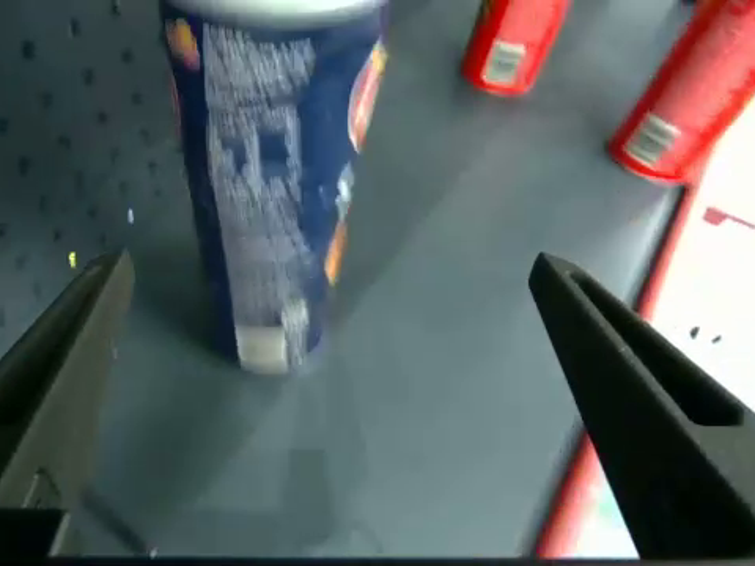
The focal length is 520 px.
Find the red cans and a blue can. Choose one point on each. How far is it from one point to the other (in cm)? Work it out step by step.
Red cans: at (510, 38), depth ≈ 41.2 cm
Blue can: at (265, 187), depth ≈ 18.1 cm
Offset in the image plane ≈ 24.2 cm
Depth offset = 41.2 - 18.1 = 23.1 cm
Distance = √(offset in the image plane² + depth offset²) = √(24.2² + 23.1²) = 33.5 cm
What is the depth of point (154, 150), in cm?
33.0
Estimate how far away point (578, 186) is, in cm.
40.3
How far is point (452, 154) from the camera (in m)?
0.427
